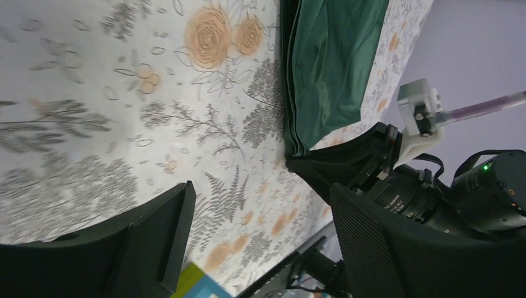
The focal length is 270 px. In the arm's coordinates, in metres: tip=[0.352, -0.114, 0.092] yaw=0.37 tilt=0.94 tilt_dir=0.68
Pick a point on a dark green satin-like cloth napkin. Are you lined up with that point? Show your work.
Dark green satin-like cloth napkin: pixel (331, 28)
Spot straight below the gripper: (172, 138)
Gap right in the image ≈ 0.219 m
Gap up in the image ≈ 0.040 m
Image right, in the arm's axes = (cos(yaw), sin(yaw)) = (cos(0.37), sin(0.37)) = (0.932, 0.362)
Image up, in the arm's axes = (-sin(yaw), cos(yaw)) = (-0.362, 0.932)
Move = gap right × image right + gap up × image up = 0.219 × (0.932, 0.362) + 0.040 × (-0.362, 0.932) = (0.190, 0.117) m
New position = tip + move = (0.352, -0.114) + (0.190, 0.117) = (0.542, 0.003) m
Length of the move = √(0.190² + 0.117²) = 0.223 m
Lined up (within 0.02 m)? 0.223 ≥ 0.02, so no
